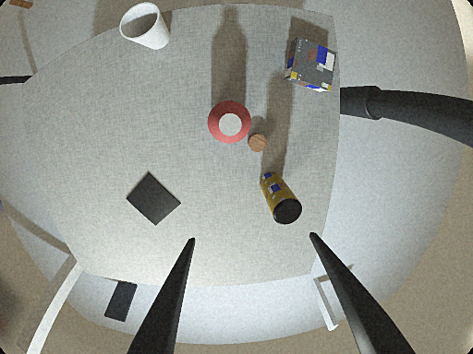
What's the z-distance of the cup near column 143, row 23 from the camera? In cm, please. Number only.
22.2
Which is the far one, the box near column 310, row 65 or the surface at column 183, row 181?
surface at column 183, row 181
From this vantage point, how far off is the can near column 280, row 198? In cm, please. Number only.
29.4
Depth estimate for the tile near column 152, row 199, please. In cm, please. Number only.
41.0
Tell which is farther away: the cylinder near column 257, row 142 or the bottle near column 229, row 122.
cylinder
